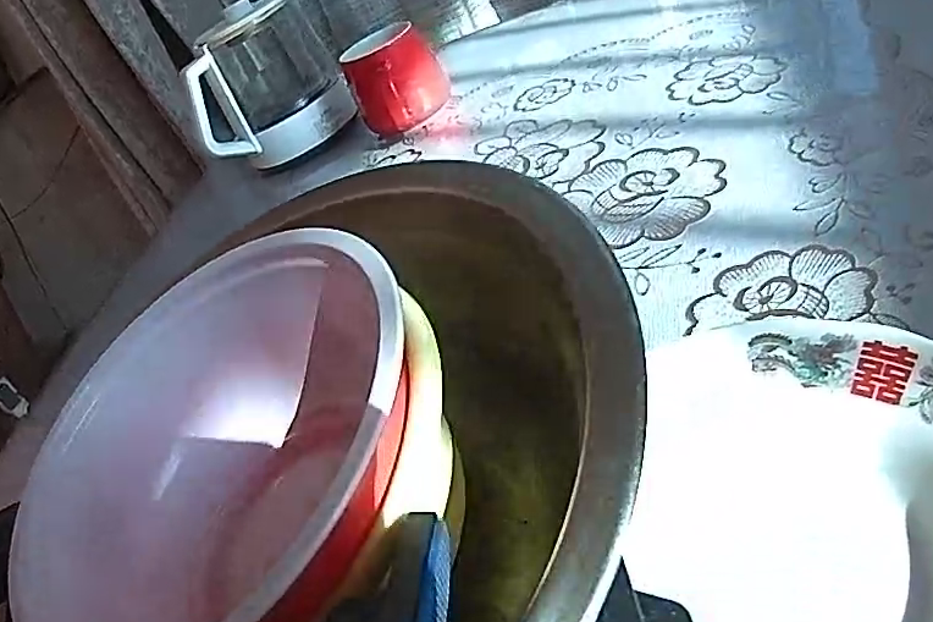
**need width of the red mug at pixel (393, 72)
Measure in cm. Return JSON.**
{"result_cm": 8.6}

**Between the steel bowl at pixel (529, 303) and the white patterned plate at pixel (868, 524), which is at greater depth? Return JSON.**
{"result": "white patterned plate"}

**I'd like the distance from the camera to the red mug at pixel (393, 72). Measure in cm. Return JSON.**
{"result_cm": 65.6}

